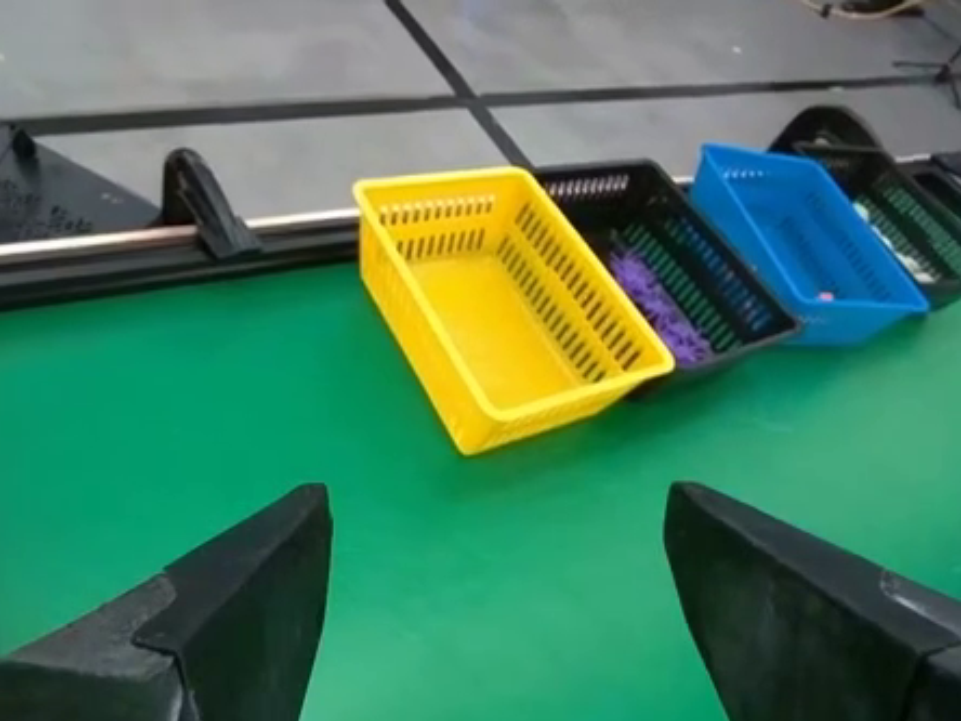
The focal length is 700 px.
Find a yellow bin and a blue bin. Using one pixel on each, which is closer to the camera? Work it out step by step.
Yellow bin: pixel (527, 338), depth ≈ 38.9 cm
Blue bin: pixel (767, 195), depth ≈ 51.1 cm
Comparison: 38.9 < 51.1
Answer: yellow bin
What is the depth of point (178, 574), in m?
0.074
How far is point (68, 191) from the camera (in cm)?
65.5
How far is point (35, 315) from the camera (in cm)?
31.5
